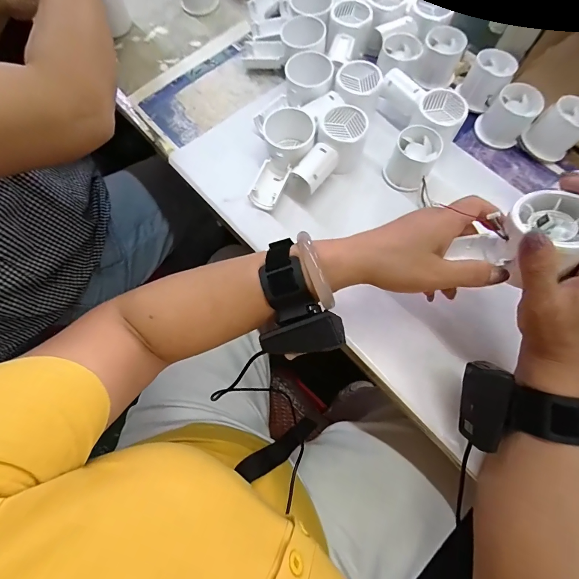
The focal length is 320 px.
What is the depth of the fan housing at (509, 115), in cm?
39.9
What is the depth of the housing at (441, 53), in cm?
42.7
